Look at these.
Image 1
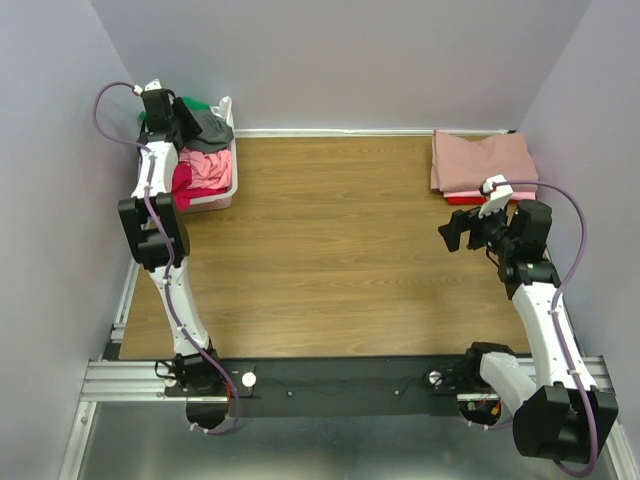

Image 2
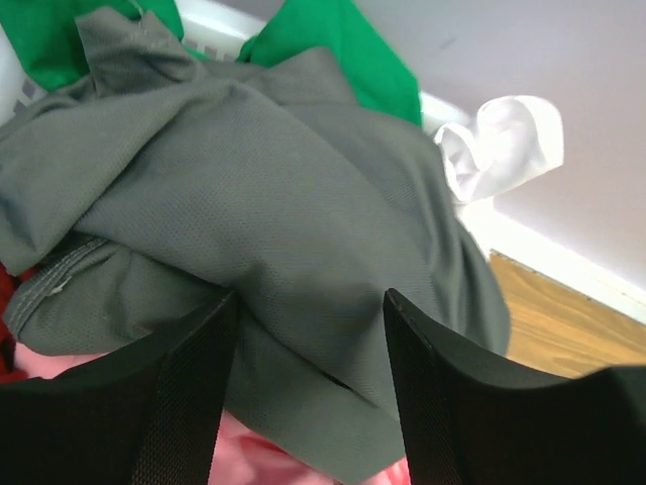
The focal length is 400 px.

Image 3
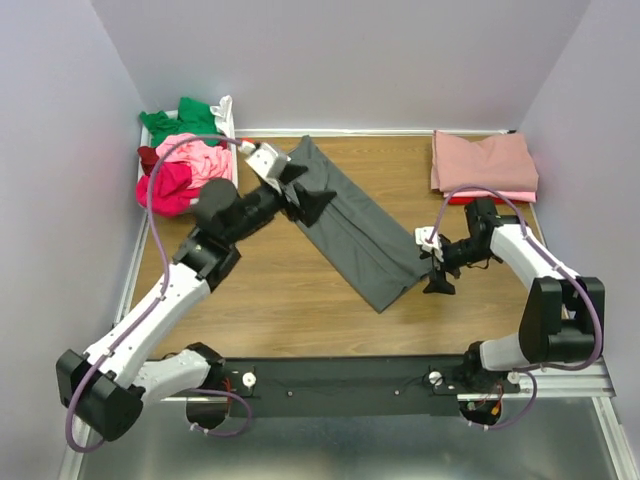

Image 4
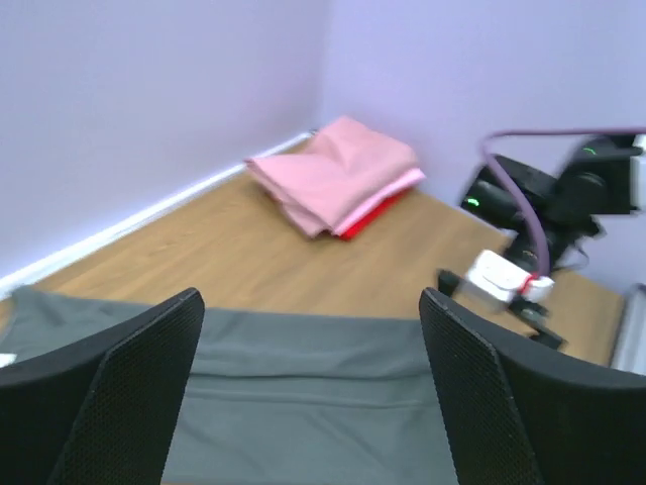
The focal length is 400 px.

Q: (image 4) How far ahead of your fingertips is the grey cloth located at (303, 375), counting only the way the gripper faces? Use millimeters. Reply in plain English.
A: 117 millimetres forward.
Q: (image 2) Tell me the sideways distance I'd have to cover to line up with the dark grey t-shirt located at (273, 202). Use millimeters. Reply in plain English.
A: Maybe 12 millimetres to the left.
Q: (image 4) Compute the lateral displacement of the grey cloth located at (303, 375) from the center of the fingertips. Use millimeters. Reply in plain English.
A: Best guess: 22 millimetres to the left.
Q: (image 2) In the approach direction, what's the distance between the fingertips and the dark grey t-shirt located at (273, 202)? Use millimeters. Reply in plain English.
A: 18 millimetres forward.
